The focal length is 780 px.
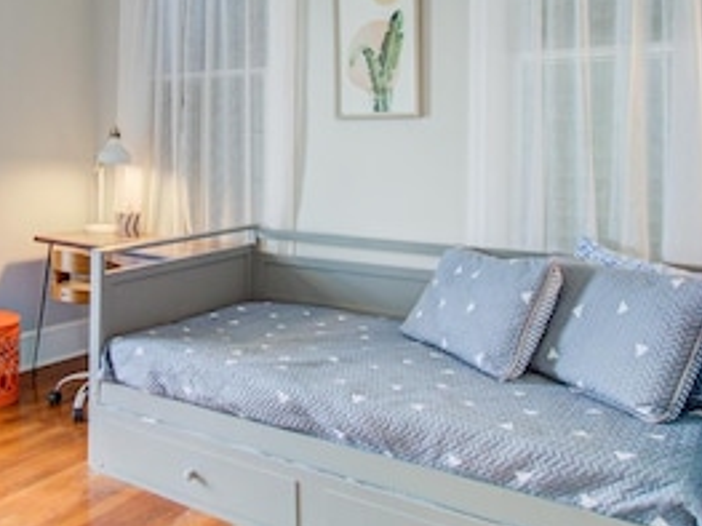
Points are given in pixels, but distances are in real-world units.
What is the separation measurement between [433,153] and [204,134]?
3.55 ft

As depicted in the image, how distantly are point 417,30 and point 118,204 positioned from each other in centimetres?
174

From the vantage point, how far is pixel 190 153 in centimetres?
352

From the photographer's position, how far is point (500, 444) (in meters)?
2.00

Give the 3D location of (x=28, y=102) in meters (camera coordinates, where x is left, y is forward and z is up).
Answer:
(1.56, 3.51, 0.77)

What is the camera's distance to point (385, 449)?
2.13m

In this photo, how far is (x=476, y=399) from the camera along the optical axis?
2.21 metres

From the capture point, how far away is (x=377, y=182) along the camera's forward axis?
10.4 ft

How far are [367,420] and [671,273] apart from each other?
943mm

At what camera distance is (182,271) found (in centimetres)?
295

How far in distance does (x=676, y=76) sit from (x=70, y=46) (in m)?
2.73

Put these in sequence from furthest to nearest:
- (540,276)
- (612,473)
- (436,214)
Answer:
(436,214), (540,276), (612,473)

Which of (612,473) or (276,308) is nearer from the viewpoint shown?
(612,473)

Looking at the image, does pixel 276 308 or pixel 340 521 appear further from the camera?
pixel 276 308

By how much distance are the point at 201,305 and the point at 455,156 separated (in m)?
1.14

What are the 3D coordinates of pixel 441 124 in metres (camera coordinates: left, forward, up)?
(-0.33, 3.01, 0.54)

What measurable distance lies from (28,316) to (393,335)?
189 centimetres

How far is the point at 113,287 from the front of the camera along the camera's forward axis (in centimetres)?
262

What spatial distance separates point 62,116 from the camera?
370 cm

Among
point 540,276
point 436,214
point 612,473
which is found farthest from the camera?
point 436,214

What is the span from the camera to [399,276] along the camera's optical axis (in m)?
3.12

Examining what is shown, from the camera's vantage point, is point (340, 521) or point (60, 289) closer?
point (340, 521)

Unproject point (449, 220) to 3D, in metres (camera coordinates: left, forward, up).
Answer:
(-0.36, 3.04, 0.17)
